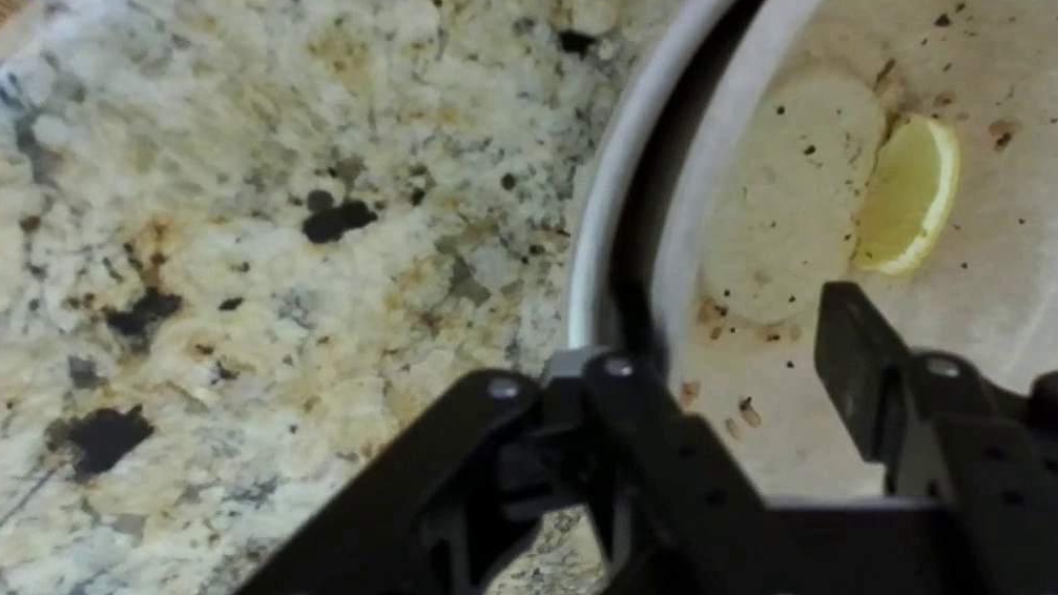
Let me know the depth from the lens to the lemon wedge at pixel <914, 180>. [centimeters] Looks like 25 centimeters.
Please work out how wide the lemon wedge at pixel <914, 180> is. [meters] Somewhere near 0.03 meters.
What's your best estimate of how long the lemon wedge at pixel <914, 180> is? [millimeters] It measures roughly 53 millimeters.
